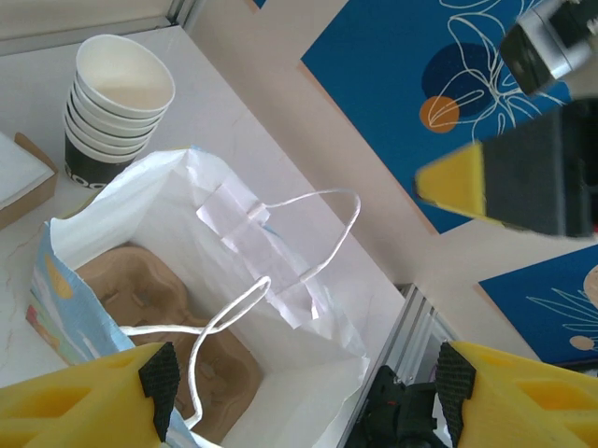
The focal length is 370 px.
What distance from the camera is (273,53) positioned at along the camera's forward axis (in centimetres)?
67.9

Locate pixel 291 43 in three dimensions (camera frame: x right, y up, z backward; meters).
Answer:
(-0.015, 0.322, -0.653)

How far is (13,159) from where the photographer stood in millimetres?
391

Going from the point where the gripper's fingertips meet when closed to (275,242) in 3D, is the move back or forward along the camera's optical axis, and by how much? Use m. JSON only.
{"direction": "forward", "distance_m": 0.193}

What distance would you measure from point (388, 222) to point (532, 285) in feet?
0.922

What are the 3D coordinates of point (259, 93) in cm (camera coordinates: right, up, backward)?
(-8.1, 26.1, -73.9)

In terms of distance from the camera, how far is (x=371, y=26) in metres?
0.575

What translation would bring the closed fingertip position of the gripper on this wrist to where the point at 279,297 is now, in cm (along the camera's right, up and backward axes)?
(-1.8, -2.6, -21.2)

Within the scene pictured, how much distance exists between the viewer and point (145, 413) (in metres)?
0.077

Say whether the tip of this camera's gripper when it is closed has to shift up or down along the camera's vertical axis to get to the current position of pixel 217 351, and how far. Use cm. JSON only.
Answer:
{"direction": "down", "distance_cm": 11.8}

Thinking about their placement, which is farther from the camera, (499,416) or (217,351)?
(217,351)

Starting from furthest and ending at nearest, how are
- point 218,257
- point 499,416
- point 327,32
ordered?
point 327,32 > point 218,257 > point 499,416

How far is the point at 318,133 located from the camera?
72.0 cm

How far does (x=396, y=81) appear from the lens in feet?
1.962

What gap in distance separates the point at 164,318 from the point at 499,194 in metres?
0.369

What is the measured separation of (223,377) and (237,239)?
230mm

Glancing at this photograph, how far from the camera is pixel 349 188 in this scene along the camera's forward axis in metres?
0.749

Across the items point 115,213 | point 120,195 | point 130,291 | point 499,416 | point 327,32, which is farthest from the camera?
point 327,32

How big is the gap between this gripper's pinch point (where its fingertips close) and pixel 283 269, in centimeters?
19.7

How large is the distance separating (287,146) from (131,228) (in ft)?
1.532

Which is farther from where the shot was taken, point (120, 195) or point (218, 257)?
point (218, 257)

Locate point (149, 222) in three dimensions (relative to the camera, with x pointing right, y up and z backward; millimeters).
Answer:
(-145, 1, -355)

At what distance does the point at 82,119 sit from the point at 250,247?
218 mm

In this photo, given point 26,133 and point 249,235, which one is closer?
point 249,235

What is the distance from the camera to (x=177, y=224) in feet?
1.084

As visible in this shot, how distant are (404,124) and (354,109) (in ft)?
0.304

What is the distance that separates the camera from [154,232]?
36.4 cm
